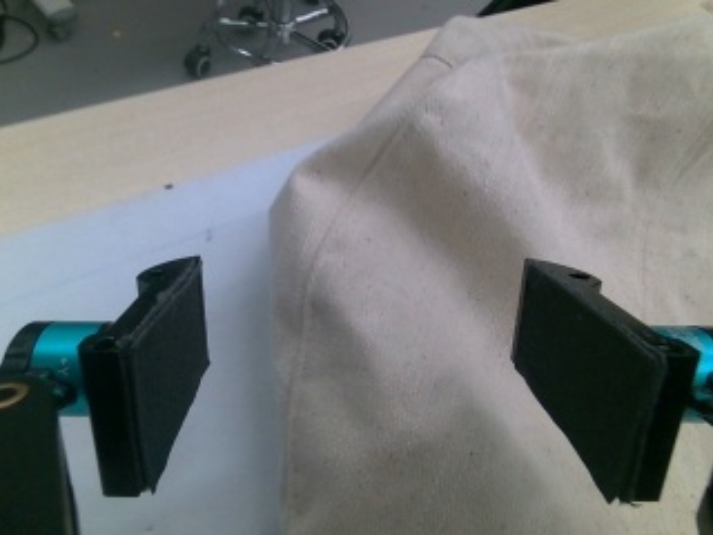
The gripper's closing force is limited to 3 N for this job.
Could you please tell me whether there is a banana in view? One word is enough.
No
From this vantage point, how far off is pixel (564, 170)? No need to be exact.
163 mm
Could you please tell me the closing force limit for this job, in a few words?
3 N
Please report the distance between the lens and the point located at (511, 168). No need to be exact.
139 mm
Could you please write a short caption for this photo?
Open gripper above beige fabric
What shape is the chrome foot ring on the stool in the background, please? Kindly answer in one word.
Round
